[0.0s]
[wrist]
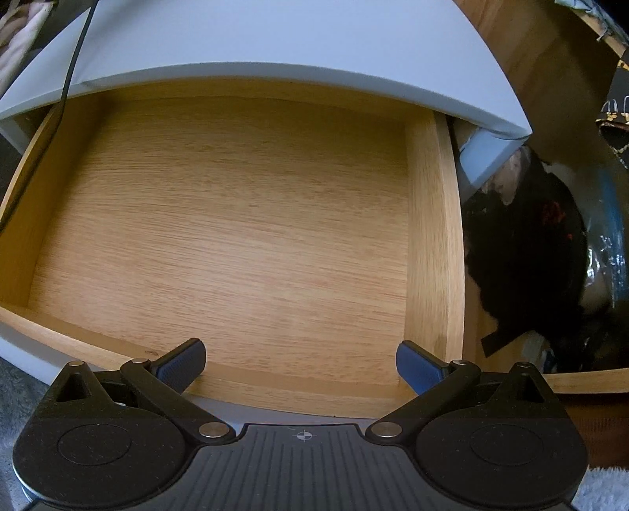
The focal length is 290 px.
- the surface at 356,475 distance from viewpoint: 4 cm
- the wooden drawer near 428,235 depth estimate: 20 cm
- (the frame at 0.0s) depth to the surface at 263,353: 21 cm
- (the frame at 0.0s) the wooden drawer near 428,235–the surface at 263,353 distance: 15 cm
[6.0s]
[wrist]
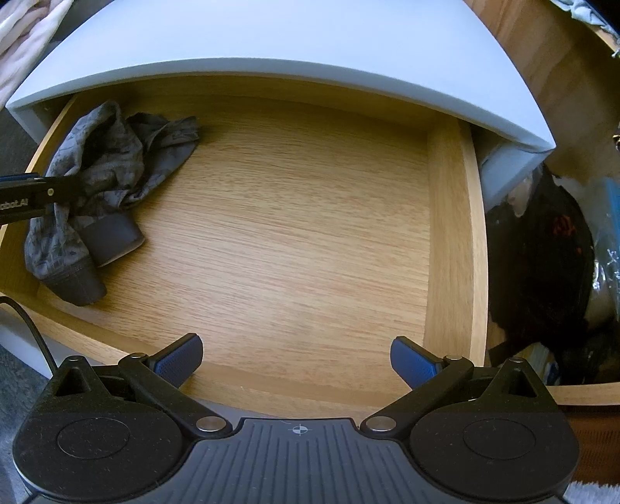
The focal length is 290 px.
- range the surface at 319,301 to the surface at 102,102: 32 cm
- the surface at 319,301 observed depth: 22 cm
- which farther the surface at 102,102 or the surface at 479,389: The surface at 102,102
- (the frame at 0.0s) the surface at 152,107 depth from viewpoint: 26 cm
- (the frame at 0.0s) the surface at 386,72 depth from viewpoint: 12 cm
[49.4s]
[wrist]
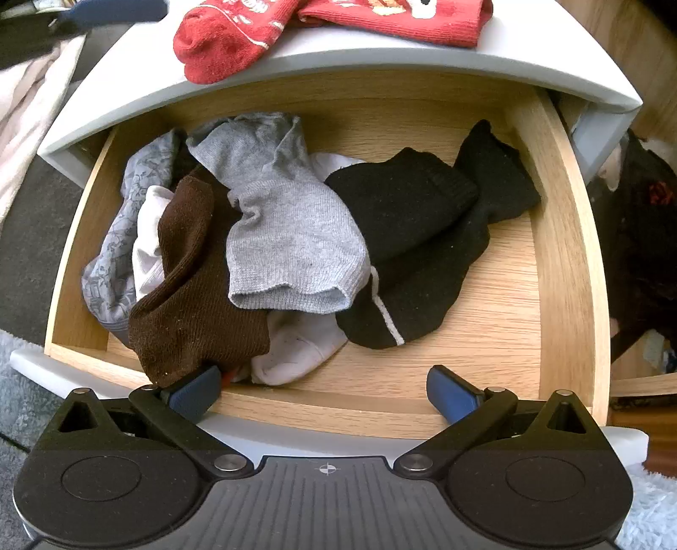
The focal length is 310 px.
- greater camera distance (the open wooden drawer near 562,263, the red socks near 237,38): The open wooden drawer
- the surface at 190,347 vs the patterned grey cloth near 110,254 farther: The patterned grey cloth near 110,254
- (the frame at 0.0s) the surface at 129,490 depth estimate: 3 cm
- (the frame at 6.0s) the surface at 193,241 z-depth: 23 cm
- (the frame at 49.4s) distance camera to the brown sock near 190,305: 13 cm
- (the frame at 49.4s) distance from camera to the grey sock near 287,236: 15 cm
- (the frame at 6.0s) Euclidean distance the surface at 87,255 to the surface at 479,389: 25 cm
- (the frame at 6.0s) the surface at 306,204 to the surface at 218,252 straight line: 8 cm
